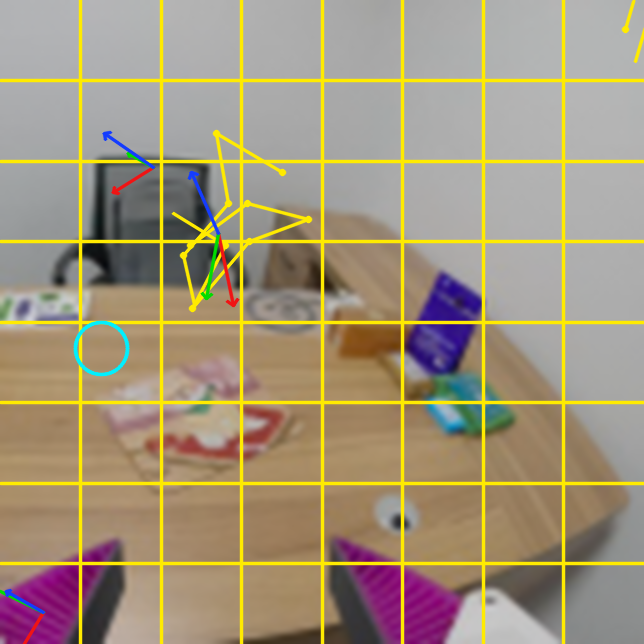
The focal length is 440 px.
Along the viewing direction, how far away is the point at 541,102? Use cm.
105.7

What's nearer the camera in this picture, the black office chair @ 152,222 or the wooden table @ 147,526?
wooden table

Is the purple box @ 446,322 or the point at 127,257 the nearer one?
purple box @ 446,322

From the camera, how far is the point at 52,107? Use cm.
142.2

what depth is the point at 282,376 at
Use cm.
75.1

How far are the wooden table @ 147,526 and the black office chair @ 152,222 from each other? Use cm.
116.1

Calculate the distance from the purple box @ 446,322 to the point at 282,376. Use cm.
36.6

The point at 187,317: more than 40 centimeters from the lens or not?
yes

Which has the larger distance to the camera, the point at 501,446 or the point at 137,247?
point at 137,247

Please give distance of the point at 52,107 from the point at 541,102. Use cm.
182.0

